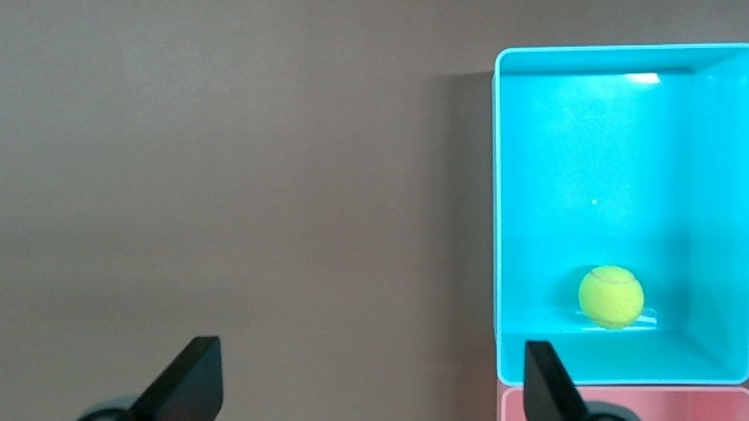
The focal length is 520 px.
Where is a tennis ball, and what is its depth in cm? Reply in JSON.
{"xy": [611, 289], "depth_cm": 53.1}
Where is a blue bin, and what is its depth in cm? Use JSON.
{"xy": [628, 145], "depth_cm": 56.7}
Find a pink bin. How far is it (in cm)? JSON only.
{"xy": [676, 415], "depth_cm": 58.5}
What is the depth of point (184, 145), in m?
0.584
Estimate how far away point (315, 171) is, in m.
0.581
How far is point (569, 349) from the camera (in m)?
0.545
